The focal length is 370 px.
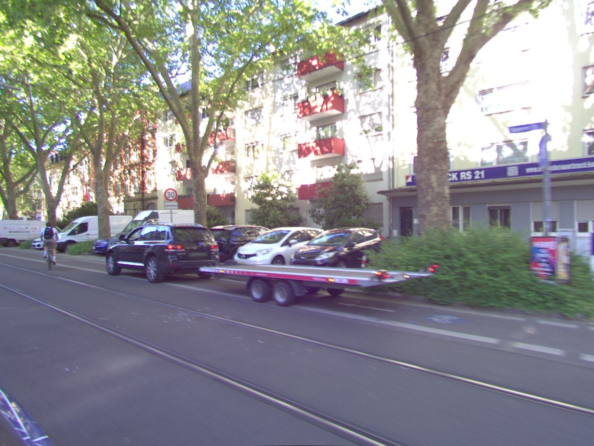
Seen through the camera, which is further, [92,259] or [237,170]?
[237,170]

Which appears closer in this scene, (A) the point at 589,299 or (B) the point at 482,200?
(A) the point at 589,299

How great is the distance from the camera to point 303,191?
84.1 feet

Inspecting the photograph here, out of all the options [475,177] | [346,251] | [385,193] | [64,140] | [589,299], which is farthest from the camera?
[64,140]

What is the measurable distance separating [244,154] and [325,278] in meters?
26.1

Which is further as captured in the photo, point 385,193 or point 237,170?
point 237,170

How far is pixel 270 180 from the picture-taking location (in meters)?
26.4

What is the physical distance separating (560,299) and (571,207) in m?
12.7

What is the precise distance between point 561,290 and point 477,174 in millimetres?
12301

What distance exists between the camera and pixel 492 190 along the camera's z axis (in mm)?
17913

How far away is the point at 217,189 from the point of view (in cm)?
3462

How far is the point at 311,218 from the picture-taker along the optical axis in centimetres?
2212

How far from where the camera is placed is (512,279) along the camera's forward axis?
23.1ft

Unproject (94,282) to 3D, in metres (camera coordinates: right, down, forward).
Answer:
(-6.14, 1.76, 11.36)

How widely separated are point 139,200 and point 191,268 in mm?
37092

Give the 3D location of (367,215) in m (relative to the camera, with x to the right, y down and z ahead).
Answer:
(4.55, -0.50, 23.68)

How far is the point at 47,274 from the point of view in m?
13.6

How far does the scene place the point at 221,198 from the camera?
32.5 m

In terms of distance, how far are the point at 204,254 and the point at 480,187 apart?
1350cm

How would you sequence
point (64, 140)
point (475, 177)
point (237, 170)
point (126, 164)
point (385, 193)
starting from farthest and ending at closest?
point (126, 164) > point (64, 140) > point (237, 170) > point (385, 193) > point (475, 177)

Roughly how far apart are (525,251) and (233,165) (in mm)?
26839

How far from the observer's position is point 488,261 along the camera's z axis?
299 inches

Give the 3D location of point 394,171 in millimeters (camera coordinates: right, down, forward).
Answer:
(5949, -3058, 22388)
